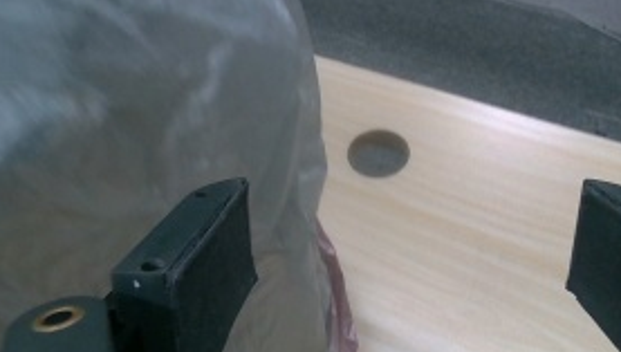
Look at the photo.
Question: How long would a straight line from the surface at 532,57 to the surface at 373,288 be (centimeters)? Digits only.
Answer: 123.7

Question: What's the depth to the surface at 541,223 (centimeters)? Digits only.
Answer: 32.8

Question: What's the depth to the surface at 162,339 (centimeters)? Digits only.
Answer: 7.0

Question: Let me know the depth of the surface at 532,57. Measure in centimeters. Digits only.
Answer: 132.6

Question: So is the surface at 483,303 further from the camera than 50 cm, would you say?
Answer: No

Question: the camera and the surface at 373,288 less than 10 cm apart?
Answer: No

